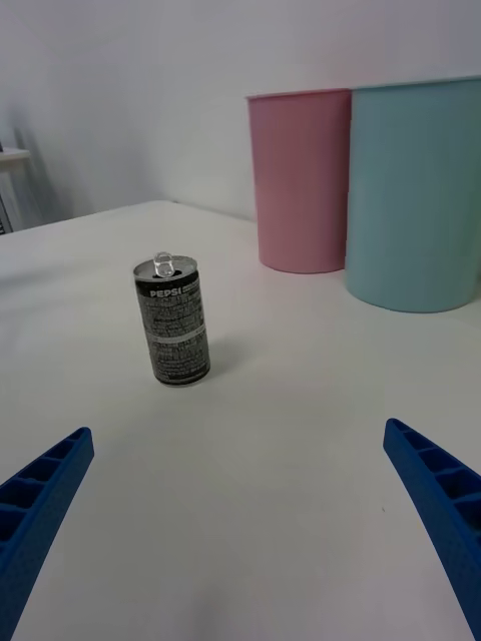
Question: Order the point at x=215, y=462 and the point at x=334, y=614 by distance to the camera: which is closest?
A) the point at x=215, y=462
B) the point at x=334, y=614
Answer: B

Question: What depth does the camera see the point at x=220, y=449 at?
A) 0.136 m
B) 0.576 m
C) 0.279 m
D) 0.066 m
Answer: C

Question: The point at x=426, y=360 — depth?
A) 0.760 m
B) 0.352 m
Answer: B

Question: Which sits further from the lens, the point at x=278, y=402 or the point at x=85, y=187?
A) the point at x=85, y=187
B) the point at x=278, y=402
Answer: A

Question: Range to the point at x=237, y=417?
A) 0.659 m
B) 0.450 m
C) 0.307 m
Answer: C

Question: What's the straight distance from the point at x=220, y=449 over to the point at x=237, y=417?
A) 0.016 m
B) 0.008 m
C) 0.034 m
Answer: C

